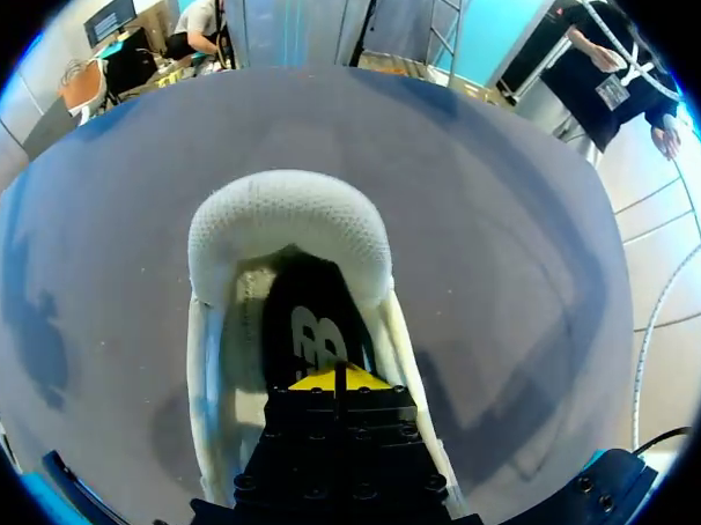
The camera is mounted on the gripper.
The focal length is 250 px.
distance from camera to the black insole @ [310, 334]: 11.2 cm.
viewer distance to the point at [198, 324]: 8.7 cm.
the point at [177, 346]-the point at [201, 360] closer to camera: The point at [201, 360].
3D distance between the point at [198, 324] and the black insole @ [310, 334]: 5.3 cm.
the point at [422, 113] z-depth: 23.0 cm.
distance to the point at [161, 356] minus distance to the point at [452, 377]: -3.4 cm.
